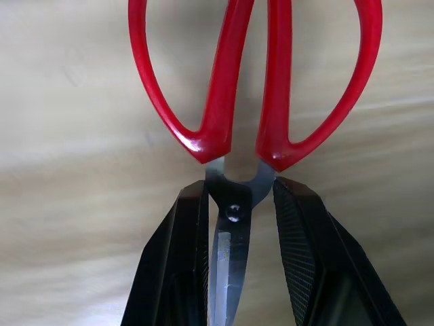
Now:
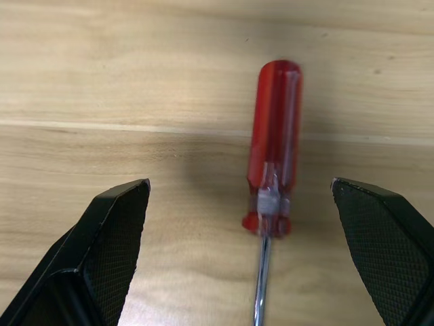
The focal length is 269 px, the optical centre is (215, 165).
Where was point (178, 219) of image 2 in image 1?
out of view
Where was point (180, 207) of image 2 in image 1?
out of view
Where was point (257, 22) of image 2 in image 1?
out of view
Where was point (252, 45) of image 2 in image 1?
out of view
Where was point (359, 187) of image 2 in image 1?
on the gripper
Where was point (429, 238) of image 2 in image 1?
on the gripper
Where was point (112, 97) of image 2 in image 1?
out of view
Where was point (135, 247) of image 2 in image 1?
on the gripper
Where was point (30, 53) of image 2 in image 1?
out of view
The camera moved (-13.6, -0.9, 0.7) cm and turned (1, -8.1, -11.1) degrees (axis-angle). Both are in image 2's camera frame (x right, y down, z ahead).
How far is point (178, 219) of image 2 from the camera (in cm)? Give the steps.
Match in image 1: out of view, so can't triangulate
Depth ≈ 13.4 cm
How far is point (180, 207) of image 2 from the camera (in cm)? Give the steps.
Match in image 1: out of view, so can't triangulate
Depth ≈ 13.5 cm
